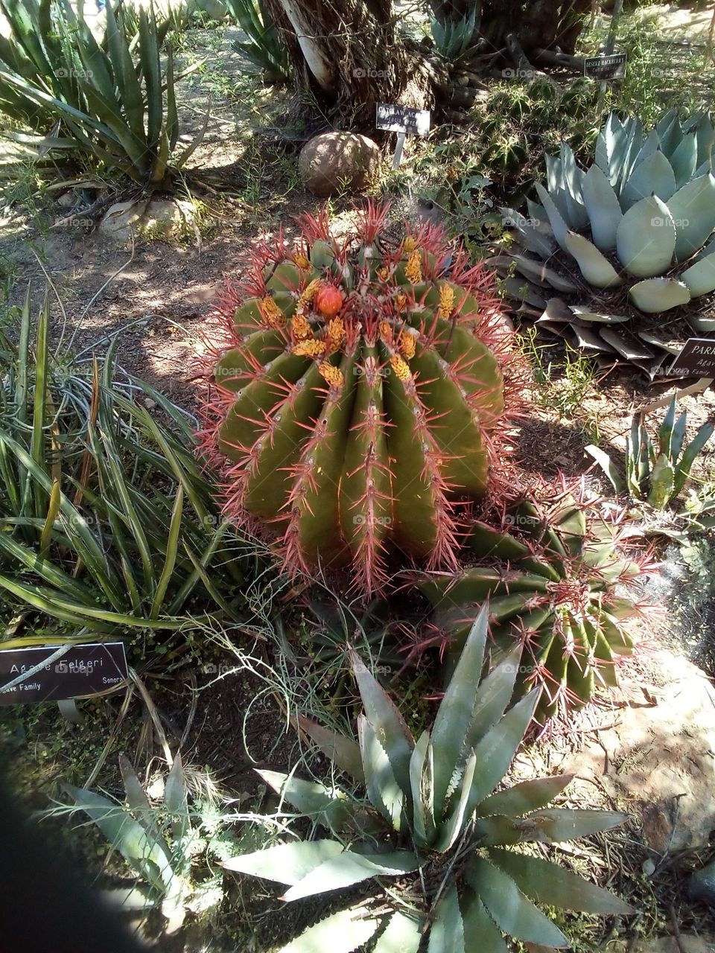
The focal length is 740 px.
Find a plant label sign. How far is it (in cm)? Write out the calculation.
Pixel: (401, 124)
Endpoints: (377, 105), (425, 135)
Span in pixels = √((425 − 377)² + (135 − 105)²) = 57 px
Physical span ≈ 16.0 cm
Depth = focal length × physical span / span in pixels = 740 × 16.0 / 57 = 207.7 cm
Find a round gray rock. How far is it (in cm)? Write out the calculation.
Pixel: (339, 163)
Endpoints: (299, 169), (380, 157)
Span in pixels = √((380 − 299)² + (169 − 157)²) = 82 px
Physical span ≈ 26.0 cm
Depth = focal length × physical span / span in pixels = 740 × 26.0 / 82 = 234.6 cm
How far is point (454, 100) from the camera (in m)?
2.66
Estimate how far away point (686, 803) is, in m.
1.18
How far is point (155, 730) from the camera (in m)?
1.23
